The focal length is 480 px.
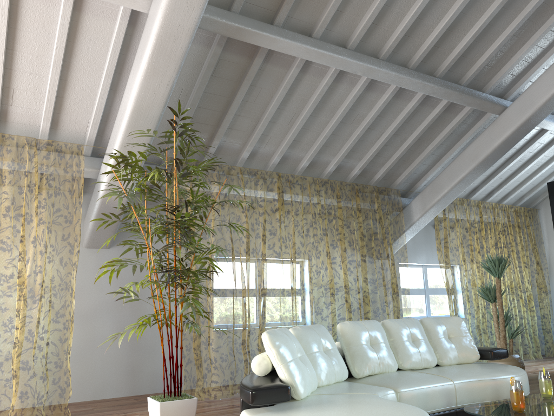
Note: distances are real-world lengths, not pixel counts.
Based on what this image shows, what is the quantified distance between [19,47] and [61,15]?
51 centimetres

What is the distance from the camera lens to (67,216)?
10.9 metres

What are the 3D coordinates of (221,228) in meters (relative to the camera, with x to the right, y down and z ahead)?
(-1.18, 0.43, 10.10)

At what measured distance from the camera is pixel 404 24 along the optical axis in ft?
15.5

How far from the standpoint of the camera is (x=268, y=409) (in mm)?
2602

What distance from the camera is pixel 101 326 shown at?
538 centimetres

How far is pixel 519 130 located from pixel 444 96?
114cm

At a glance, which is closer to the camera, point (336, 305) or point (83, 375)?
point (83, 375)

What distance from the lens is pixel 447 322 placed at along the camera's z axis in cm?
438

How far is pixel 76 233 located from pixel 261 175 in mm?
4270

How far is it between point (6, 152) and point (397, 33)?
9416 millimetres

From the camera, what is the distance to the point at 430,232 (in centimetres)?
845

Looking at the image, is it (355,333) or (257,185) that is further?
(257,185)

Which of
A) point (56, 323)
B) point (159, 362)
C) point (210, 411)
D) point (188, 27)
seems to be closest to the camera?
point (188, 27)

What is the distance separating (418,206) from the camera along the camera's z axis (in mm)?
6939

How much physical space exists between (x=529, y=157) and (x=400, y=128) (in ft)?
9.09

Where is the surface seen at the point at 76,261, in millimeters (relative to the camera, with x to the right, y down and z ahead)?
(-4188, 1114, 10025)

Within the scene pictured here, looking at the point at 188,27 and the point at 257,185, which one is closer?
the point at 188,27

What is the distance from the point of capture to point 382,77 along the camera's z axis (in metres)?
4.94

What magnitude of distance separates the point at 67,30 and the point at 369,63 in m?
2.77

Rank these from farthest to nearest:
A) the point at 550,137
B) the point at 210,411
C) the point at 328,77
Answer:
the point at 550,137
the point at 328,77
the point at 210,411

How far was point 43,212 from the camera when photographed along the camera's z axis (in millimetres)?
10678

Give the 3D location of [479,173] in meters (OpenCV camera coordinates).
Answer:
(2.67, -0.46, 6.33)
